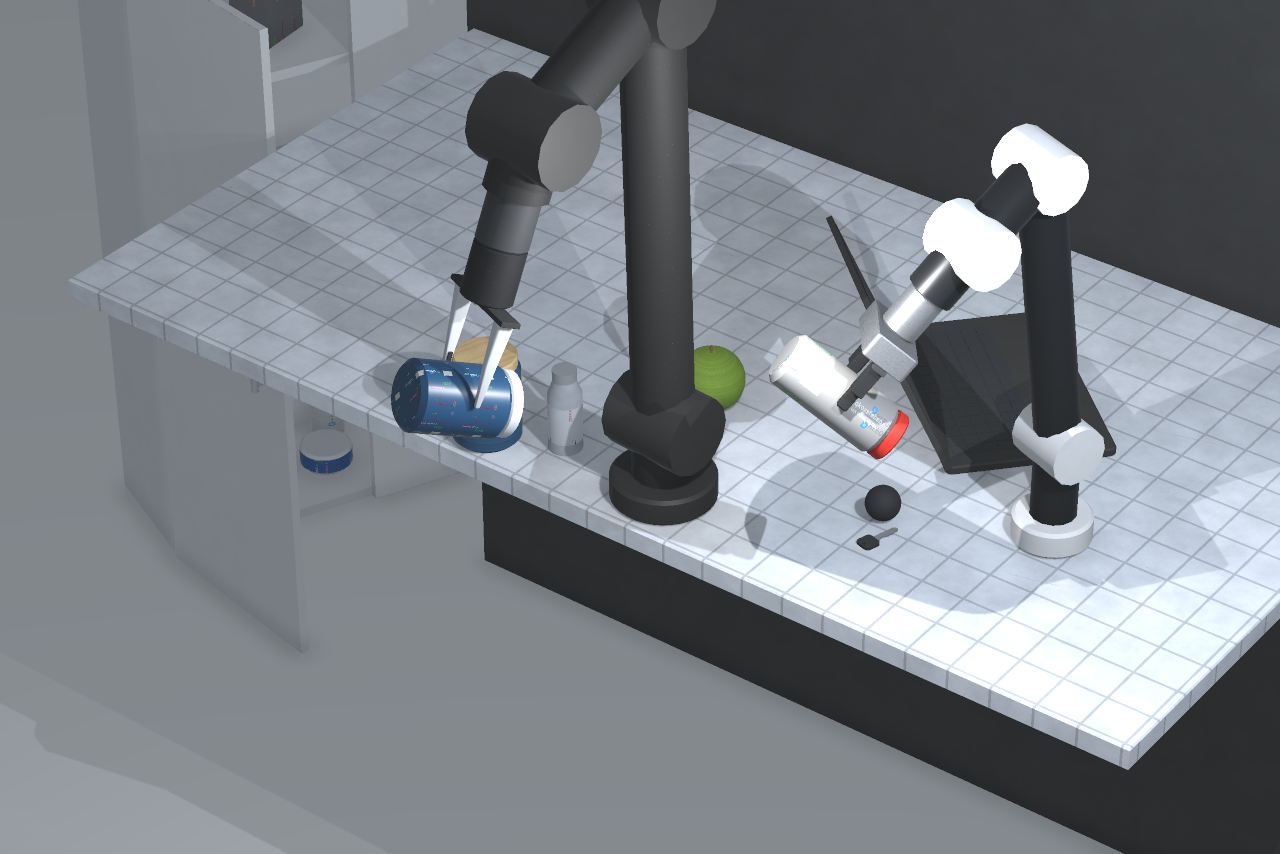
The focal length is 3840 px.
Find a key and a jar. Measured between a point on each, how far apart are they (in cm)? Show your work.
Key: at (874, 540), depth ~ 444.1 cm
Jar: at (452, 400), depth ~ 409.7 cm
Difference in the image plane ~ 49.8 cm
Depth difference = 444.1 - 409.7 = 34.4 cm
Total distance = sqrt(difference in the image plane**2 + depth difference**2) = sqrt(49.8**2 + 34.4**2) = 60.5 cm
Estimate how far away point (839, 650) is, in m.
5.594
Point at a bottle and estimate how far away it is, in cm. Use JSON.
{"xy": [565, 411], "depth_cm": 455.0}
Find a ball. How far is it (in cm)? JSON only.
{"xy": [882, 502], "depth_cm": 445.0}
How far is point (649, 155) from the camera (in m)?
4.202
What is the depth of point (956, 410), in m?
4.642
